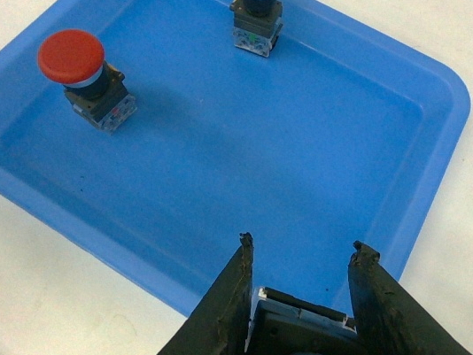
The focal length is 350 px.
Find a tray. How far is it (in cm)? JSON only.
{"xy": [438, 100], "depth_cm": 28.3}
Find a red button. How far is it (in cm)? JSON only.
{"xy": [71, 57], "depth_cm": 21.1}
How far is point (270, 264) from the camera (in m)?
0.247
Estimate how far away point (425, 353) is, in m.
0.064
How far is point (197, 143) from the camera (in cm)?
27.5
